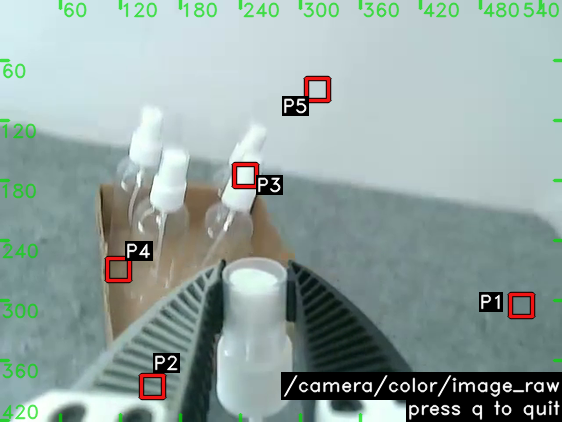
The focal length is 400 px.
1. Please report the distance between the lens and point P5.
Looks like 49.8 centimeters.
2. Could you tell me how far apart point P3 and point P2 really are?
About 22.9 centimeters.
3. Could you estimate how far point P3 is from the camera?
Roughly 29.9 centimeters from the viewpoint.
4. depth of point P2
Approximately 7.9 centimeters.
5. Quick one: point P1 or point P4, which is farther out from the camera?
It's point P1.
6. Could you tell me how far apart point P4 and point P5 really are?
approx 31.3 centimeters
